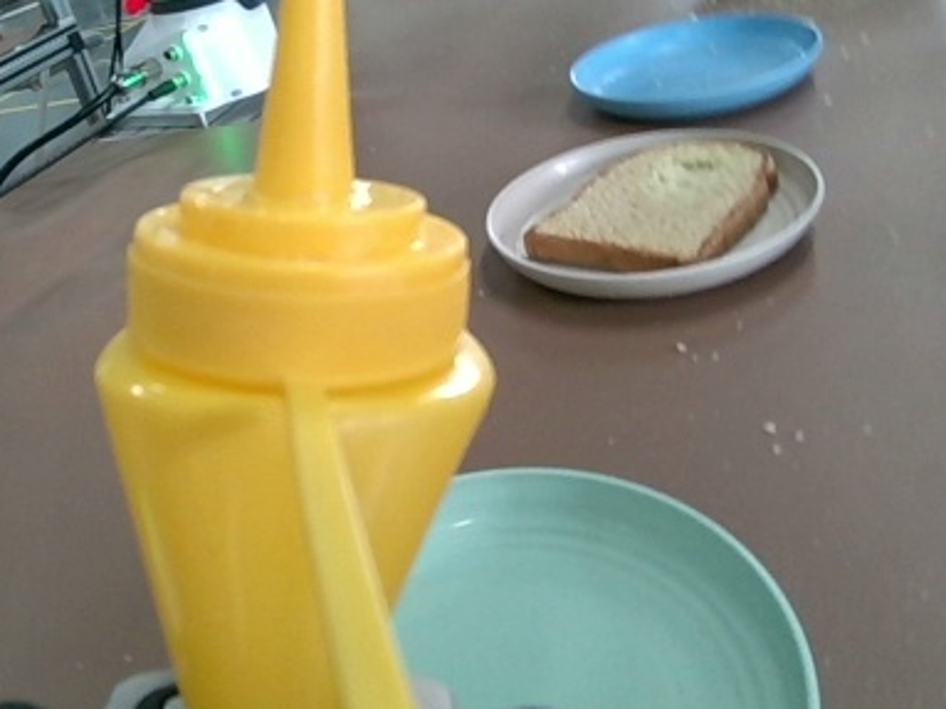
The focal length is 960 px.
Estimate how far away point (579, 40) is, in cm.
98.7
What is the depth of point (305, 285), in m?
0.087
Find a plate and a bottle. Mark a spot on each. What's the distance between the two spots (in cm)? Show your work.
Plate: at (549, 186), depth ~ 64.6 cm
Bottle: at (302, 272), depth ~ 8.8 cm
Gap across the image ~ 14.6 cm
Depth gap = 64.6 - 8.8 = 55.8 cm
Total distance = sqrt(gap across the image**2 + depth gap**2) = sqrt(14.6**2 + 55.8**2) = 57.7 cm
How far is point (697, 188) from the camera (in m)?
0.584
